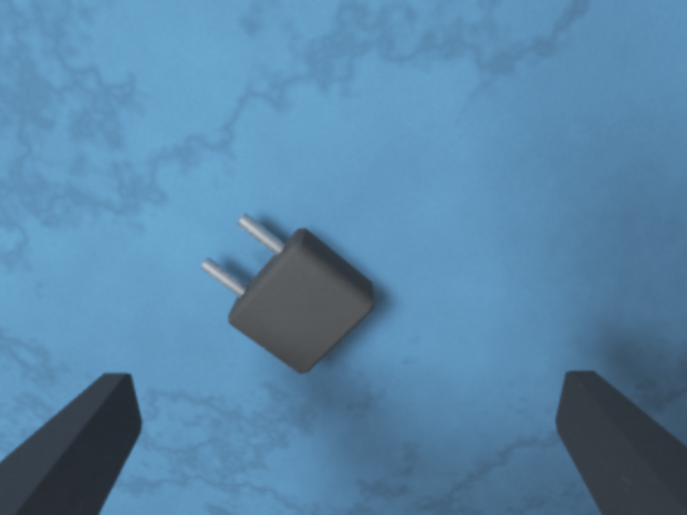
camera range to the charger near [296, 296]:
13.2cm
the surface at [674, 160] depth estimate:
13.4cm
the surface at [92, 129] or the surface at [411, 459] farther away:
the surface at [411, 459]
